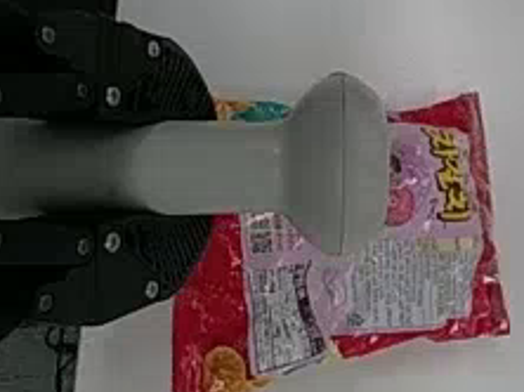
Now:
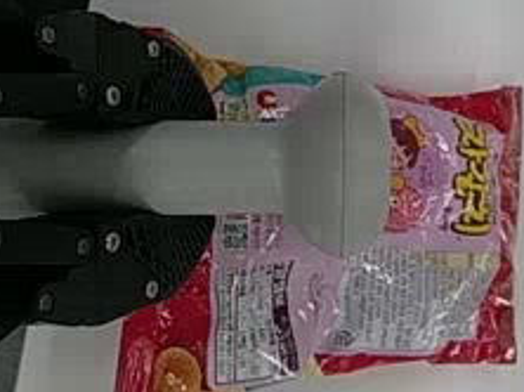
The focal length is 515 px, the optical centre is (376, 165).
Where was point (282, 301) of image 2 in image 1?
[303, 293]
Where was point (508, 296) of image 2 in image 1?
[495, 274]
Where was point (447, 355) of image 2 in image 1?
[448, 332]
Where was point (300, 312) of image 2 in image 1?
[320, 302]
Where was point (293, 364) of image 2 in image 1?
[320, 347]
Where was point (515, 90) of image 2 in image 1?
[473, 96]
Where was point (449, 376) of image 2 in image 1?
[455, 352]
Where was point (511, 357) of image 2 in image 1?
[505, 329]
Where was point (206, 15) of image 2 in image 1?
[211, 64]
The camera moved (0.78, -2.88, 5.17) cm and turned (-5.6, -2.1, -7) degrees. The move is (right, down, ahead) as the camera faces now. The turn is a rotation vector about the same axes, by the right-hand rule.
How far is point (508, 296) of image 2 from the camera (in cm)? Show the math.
In image 1: (495, 274)
Lens distortion: small
Corrected for the turn = (495, 274) rotated by (5.6, 2.1, 7) degrees = (502, 238)
Parallax in y = 238 - 296 = -58 px
Pixels from centre = 238 - 165 = 73 px
Depth = (focal length · move down - pixels from centre · move ahead) / parallax = (515 · (-2.88) - 73 · 5.17) / (-58) = (-1483.2 - 377.41) / (-58) = -1860.61 / (-58) = 32.1 cm
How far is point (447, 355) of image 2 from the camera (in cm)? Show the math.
In image 1: (448, 332)
Lens distortion: small
Corrected for the turn = (448, 332) rotated by (5.6, 2.1, 7) degrees = (448, 287)
Parallax in y = 287 - 355 = -68 px
Pixels from centre = 287 - 165 = 122 px
Depth = (focal length · move down - pixels from centre · move ahead) / parallax = (515 · (-2.88) - 122 · 5.17) / (-68) = (-1483.2 - 630.74) / (-68) = -2113.94 / (-68) = 31.1 cm
